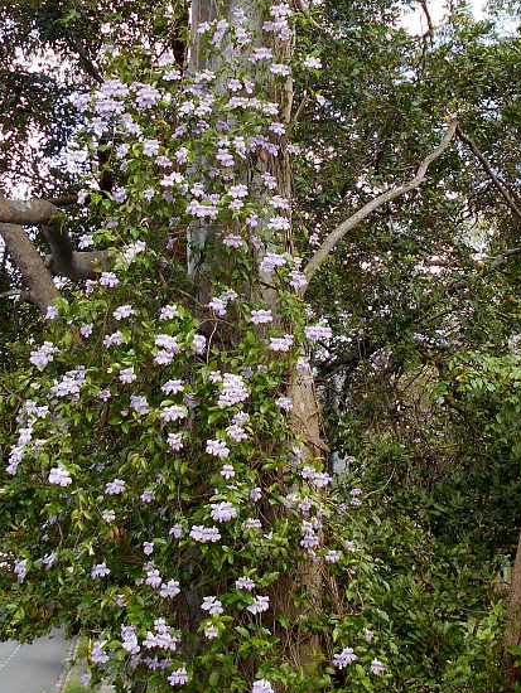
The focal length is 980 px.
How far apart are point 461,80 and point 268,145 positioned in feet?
10.4

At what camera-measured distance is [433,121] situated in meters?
7.67

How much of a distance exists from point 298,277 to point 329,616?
5.32ft

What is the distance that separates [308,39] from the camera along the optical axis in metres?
7.60

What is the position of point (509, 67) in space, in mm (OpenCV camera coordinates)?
(1968, -2213, 7572)

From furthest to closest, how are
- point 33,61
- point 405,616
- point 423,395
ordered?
point 33,61 → point 423,395 → point 405,616

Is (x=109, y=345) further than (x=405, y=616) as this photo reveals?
No

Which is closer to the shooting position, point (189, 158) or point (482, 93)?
point (189, 158)

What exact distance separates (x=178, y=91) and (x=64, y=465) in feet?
6.62

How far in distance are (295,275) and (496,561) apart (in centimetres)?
268

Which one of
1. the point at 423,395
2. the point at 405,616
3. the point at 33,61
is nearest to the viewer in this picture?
the point at 405,616

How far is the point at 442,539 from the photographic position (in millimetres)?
6497

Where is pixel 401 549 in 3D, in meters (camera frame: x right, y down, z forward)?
(0.81, 1.16, 5.71)

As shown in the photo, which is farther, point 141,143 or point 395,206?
point 395,206

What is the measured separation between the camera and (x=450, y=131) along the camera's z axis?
705 cm

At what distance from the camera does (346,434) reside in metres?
6.96

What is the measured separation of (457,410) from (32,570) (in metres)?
3.04

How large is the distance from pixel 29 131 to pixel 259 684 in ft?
22.1

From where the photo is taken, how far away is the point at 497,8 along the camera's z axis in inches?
341

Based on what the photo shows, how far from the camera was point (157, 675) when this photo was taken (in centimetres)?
450

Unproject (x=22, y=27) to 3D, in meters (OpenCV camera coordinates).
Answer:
(-2.23, -3.00, 9.14)

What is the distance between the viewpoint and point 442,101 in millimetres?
7597

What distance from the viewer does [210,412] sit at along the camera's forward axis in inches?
171
